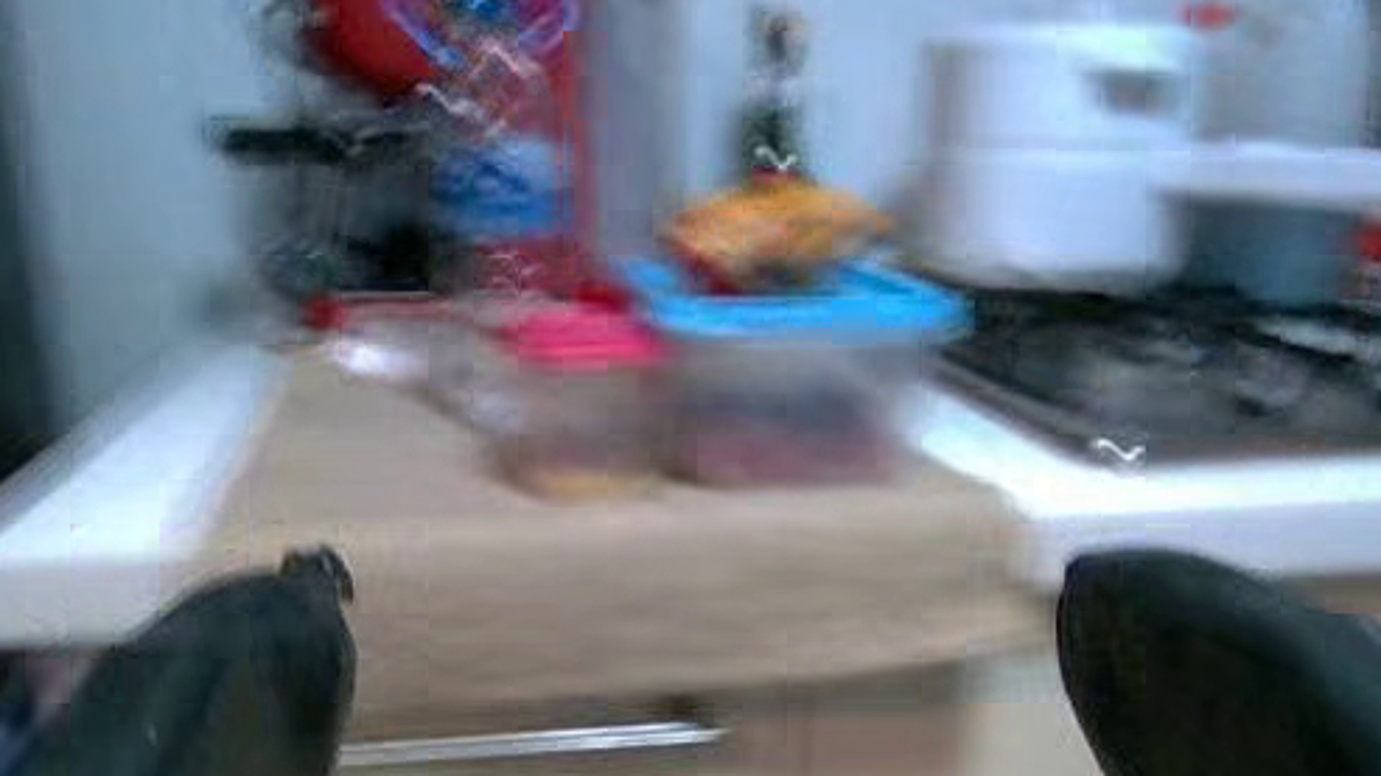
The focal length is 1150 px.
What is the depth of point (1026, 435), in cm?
57.8
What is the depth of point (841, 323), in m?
0.451
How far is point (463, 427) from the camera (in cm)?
58.7
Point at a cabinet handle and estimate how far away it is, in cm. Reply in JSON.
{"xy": [673, 732], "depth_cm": 48.0}
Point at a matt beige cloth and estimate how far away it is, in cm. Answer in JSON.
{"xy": [500, 592], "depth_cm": 44.7}
